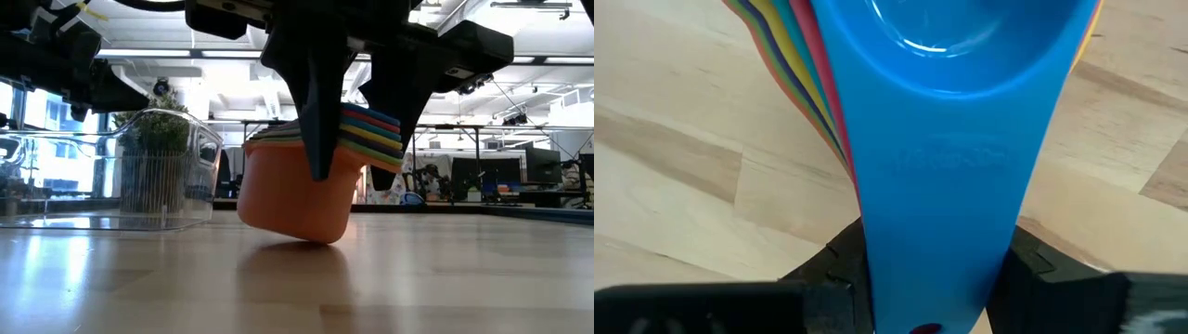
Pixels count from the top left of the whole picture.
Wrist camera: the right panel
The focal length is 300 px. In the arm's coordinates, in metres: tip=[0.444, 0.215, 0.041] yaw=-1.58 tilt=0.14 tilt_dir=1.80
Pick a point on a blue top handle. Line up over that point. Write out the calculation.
Blue top handle: at (937, 232)
Going straight down, the gripper lands at: (925, 218)
Gap right in the image: about 0.004 m
Gap up in the image: about 0.017 m (measured parallel to the ground, though from here the point appears below the landing spot)
Image right, in the arm's axes = (cos(yaw), sin(yaw)) = (cos(-1.58), sin(-1.58)) = (-0.009, -1.000)
Image up, in the arm's axes = (-sin(yaw), cos(yaw)) = (1.000, -0.009)
Move = gap right * image right + gap up * image up = 0.004 * (-0.009, -1.000) + 0.017 * (1.000, -0.009) = (0.017, -0.004) m
Target = tip + move = (0.444, 0.215) + (0.017, -0.004) = (0.461, 0.211) m
Length of the move = sqrt(0.017^2 + (-0.004)^2) = 0.017 m
Lined up before the move (within 0.02 m)? 0.017 < 0.02, so yes
